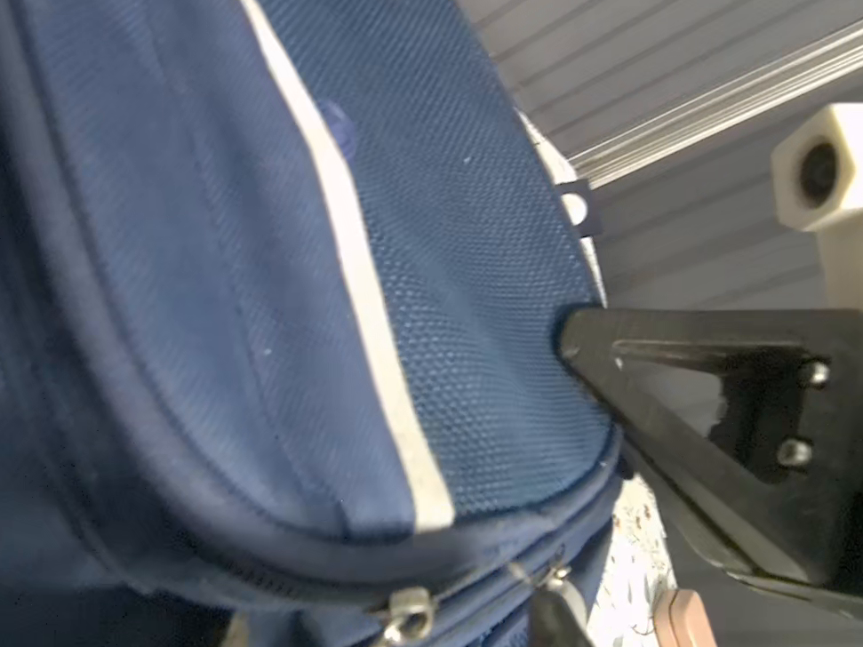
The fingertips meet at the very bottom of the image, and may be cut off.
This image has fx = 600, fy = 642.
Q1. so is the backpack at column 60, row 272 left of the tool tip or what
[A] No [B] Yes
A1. B

